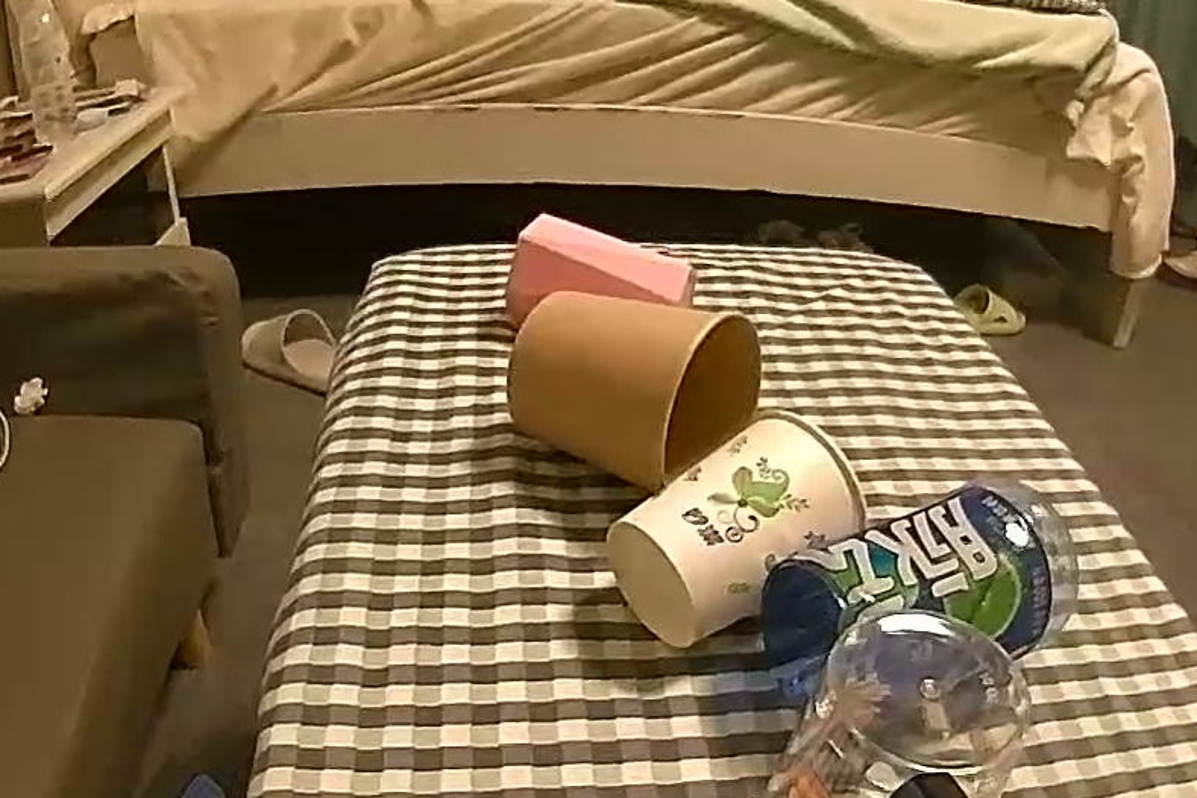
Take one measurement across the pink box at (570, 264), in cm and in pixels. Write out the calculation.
Physical size ≈ 8.4 cm
Edge pixels: (513, 271), (664, 254)
Apparent size = √((664 − 513)² + (271 − 254)²) = 152 px
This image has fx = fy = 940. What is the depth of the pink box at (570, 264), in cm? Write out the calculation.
Depth = focal length × physical size / apparent size = 940 × 8.4 / 152 = 51.9 cm
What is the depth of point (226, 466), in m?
0.916
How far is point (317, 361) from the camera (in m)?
1.440
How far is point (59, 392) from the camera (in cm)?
84.6
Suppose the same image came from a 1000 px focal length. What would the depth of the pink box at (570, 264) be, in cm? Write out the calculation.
Depth = focal length × physical size / apparent size = 1000 × 8.4 / 152 = 55.3 cm
